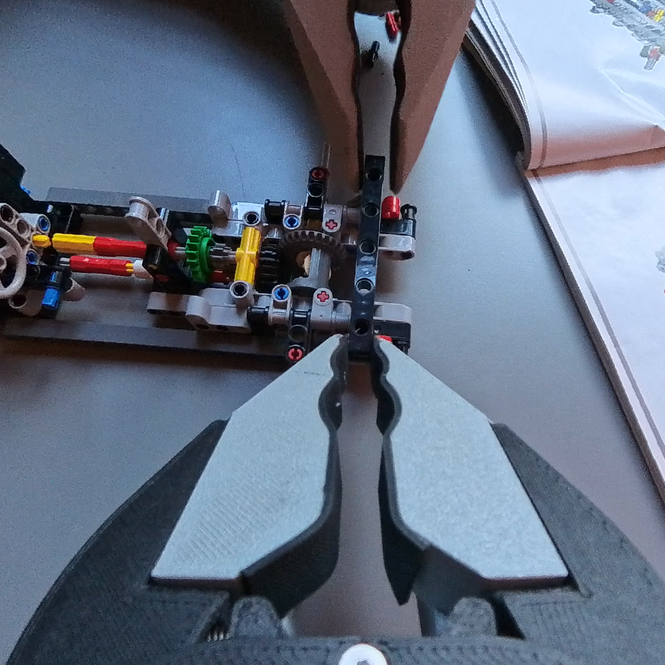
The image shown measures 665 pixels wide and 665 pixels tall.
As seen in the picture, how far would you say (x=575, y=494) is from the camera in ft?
0.24

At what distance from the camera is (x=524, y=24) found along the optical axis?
0.24m

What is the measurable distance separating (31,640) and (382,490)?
0.192 ft

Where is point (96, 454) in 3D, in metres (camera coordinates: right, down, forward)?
(-0.092, 0.049, 0.168)

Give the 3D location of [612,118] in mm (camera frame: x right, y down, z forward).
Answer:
(136, -101, 208)

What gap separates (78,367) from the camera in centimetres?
18.4

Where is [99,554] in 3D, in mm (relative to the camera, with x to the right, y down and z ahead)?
(-37, 36, 66)

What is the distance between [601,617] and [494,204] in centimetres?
19.3

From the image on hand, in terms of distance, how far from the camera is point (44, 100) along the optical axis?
9.87 inches

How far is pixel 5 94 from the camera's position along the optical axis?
0.830 feet

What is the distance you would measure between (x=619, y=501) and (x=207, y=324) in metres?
0.17

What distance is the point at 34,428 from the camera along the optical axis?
17.3 centimetres

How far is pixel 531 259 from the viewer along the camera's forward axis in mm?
198

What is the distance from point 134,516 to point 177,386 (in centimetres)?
11.0

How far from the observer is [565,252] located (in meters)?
0.19

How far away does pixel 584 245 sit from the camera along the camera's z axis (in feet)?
0.64
